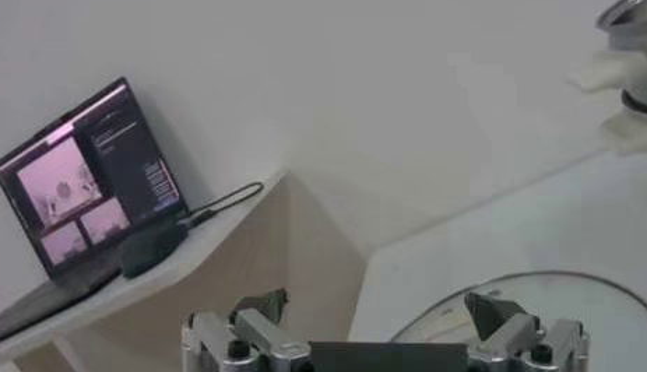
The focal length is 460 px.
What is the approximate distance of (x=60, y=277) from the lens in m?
0.883

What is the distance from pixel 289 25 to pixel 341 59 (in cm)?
9.5

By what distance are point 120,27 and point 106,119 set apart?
0.518 ft

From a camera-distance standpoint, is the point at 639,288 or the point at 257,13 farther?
the point at 257,13

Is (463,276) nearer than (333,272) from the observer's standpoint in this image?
Yes

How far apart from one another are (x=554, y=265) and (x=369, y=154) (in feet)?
1.126

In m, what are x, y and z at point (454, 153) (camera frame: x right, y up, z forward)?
(0.208, 0.052, 0.710)

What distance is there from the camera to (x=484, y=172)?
707 millimetres

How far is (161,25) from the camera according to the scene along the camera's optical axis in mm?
768

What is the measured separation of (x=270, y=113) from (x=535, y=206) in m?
0.437

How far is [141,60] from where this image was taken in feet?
2.611

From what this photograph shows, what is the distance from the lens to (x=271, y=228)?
83.6 centimetres

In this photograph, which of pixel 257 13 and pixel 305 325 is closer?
pixel 257 13

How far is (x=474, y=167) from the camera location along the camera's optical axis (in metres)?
0.708

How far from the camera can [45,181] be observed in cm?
89.5

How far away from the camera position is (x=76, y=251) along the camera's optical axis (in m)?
0.912

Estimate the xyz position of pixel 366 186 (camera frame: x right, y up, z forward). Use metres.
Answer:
(0.074, -0.001, 0.765)

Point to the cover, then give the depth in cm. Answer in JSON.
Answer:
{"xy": [608, 346], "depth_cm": 36.0}
